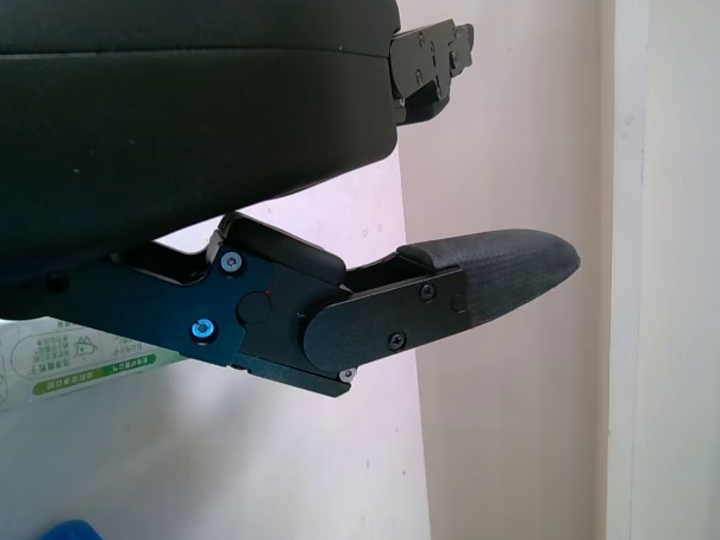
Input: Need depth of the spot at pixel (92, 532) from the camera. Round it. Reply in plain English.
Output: 18 cm from the camera.
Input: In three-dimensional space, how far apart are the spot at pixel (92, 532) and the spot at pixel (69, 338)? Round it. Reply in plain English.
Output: ~8 cm
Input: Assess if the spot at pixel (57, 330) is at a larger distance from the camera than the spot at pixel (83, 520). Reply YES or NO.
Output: NO
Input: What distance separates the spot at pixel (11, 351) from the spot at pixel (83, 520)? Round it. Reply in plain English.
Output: Around 9 cm.
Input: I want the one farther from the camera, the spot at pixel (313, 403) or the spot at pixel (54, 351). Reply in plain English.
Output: The farther one is the spot at pixel (313, 403).
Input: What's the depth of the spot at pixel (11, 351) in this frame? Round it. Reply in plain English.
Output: Around 14 cm.
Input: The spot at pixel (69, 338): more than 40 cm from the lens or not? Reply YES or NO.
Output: NO
